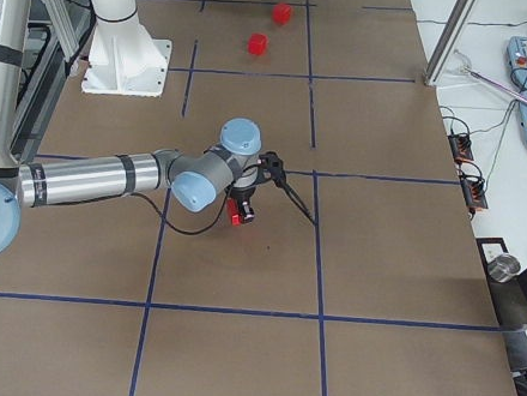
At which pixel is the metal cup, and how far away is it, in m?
(503, 268), 1.085 m
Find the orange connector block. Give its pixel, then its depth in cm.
(460, 142), 138.7 cm
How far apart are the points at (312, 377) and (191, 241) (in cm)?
42.0
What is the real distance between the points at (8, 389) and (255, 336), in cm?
52.9
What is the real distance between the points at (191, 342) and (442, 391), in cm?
53.6
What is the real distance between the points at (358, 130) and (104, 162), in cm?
81.0
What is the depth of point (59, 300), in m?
1.030
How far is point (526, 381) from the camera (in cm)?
101.3
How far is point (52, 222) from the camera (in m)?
1.150
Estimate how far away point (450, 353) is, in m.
0.961
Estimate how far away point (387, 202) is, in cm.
118.6
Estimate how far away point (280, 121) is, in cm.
135.1
